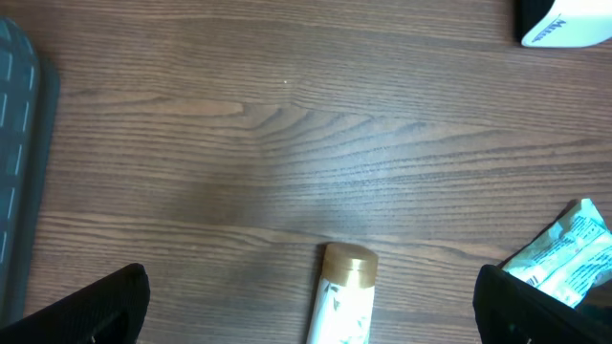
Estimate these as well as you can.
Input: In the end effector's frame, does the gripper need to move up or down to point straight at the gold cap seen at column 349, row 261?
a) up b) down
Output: b
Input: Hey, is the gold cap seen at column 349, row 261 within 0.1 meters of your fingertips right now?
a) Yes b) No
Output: b
